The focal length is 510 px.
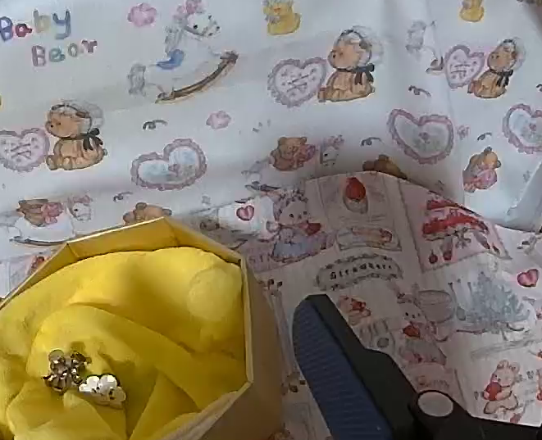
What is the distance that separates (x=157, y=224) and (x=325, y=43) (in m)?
0.109

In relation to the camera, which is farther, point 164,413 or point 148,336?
point 148,336

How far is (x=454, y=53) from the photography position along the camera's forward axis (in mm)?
237

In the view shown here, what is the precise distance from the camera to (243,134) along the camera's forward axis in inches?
9.34

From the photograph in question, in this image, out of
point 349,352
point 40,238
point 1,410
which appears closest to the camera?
point 349,352

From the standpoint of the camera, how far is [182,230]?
0.207m

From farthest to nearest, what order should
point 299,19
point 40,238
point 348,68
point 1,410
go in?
point 40,238
point 348,68
point 299,19
point 1,410

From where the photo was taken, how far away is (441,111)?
0.220m

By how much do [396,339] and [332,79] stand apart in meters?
0.119

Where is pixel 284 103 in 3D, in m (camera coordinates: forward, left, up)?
(0.230, -0.007, 0.053)

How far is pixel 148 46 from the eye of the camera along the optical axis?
7.48 inches

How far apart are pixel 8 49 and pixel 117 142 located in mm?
68

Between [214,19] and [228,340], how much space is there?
0.125 m

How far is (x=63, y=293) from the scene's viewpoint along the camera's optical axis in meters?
0.213

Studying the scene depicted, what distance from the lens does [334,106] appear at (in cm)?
24.0

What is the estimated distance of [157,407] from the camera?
0.176 m

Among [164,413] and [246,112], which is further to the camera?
[246,112]

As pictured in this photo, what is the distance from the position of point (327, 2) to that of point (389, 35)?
0.032 m

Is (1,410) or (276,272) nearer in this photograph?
(1,410)

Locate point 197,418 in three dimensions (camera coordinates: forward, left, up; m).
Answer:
(0.150, 0.020, -0.063)

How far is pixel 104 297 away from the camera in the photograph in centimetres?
21.6

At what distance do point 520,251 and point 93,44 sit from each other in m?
0.219

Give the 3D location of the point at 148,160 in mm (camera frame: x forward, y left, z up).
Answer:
(234, 59, 29)
